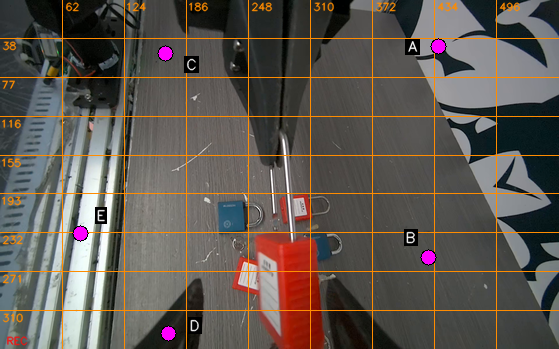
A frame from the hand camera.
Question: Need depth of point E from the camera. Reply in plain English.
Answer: In this image, the depth of point E is roughly 264 millimetres.

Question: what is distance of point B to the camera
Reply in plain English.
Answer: The distance between the lens and point B is 356 millimetres.

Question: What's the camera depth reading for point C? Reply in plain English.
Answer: The scene depth at point C is 397 millimetres.

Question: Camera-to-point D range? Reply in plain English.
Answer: Seen from the camera, point D lies at a depth of 63 millimetres.

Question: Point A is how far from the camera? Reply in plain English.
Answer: The distance from the camera to point A is 528 millimetres.

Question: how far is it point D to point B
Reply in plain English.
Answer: Point B lies at a distance from point D of about 448 millimetres.

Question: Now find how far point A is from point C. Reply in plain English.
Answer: In the real scene, point C and point A are separated by 687 millimetres, point to point.

